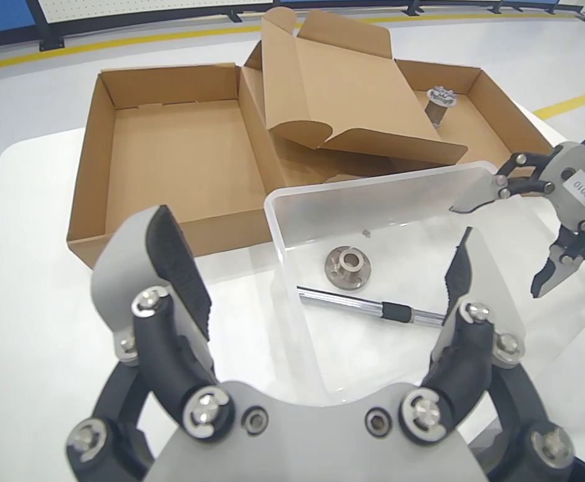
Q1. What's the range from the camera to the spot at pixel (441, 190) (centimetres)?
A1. Approximately 38.0 cm

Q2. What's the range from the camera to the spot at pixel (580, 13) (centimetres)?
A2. Approximately 340.6 cm

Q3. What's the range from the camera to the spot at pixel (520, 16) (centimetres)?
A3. Approximately 284.3 cm

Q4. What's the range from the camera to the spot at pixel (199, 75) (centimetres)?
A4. Approximately 47.9 cm

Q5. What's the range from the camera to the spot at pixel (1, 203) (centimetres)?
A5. Approximately 38.4 cm

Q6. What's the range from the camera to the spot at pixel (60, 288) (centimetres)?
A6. Approximately 33.5 cm

